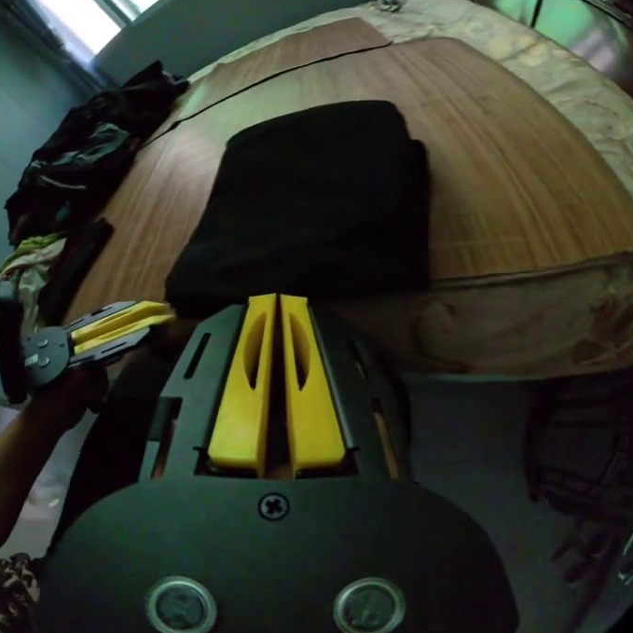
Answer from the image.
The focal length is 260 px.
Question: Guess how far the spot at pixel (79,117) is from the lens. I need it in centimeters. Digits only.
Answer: 53.5

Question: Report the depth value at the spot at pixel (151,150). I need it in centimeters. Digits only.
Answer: 62.5

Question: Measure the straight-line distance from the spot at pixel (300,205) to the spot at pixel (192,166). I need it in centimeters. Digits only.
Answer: 38.9

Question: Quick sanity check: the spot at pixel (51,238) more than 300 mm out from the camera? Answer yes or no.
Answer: Yes.

